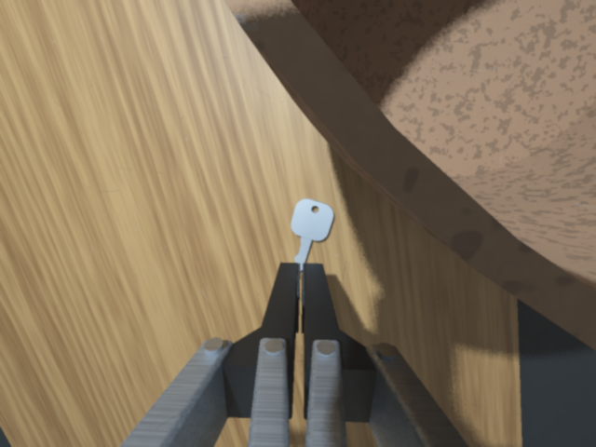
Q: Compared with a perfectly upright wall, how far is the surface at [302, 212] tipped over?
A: ~90°
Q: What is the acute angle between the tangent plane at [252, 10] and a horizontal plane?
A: ~0°
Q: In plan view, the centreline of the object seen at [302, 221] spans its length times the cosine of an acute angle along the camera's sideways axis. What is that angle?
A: ~74°
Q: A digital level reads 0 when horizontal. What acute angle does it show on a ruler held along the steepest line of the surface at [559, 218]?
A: ~85°
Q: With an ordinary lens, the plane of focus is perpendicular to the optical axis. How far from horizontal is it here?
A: ~16°
